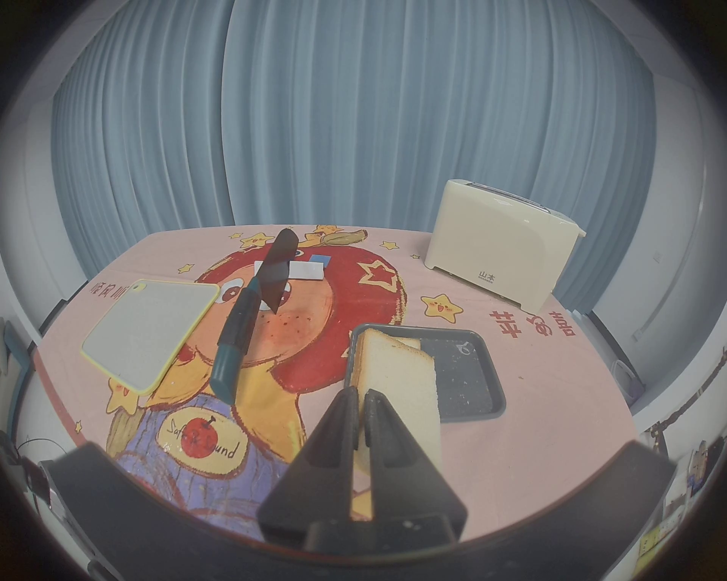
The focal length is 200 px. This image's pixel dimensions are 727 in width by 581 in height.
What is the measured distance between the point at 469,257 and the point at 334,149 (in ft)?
2.62

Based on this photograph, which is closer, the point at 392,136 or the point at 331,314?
the point at 331,314

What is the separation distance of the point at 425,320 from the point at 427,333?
0.105 ft

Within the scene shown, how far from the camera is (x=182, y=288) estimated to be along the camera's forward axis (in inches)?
10.45

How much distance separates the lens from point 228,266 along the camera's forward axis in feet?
1.07

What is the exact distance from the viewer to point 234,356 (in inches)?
5.64

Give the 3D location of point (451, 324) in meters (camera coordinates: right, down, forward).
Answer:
(0.119, 0.045, 0.250)

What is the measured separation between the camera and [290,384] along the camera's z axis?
17.5cm

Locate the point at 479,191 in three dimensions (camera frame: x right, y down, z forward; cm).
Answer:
(17.3, -14.8, 24.6)

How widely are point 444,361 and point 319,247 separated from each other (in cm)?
32.0

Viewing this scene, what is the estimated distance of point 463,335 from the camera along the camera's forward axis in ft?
0.73

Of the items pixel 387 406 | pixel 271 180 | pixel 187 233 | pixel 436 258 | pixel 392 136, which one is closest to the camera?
pixel 387 406

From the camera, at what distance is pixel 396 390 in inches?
3.78

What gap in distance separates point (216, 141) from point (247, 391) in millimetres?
1156

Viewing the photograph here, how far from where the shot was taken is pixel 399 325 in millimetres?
246

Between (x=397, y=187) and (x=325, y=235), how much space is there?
0.60 metres

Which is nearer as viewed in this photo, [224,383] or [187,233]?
[224,383]

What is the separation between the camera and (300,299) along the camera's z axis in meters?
0.27

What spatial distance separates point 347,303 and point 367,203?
78.5 centimetres

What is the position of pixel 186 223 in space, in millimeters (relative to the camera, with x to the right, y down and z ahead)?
(-1134, -435, 958)

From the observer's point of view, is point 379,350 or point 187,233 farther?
point 187,233

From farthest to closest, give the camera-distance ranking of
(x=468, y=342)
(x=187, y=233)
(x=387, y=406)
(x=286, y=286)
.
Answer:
(x=187, y=233), (x=286, y=286), (x=468, y=342), (x=387, y=406)

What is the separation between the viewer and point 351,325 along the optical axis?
0.24 m
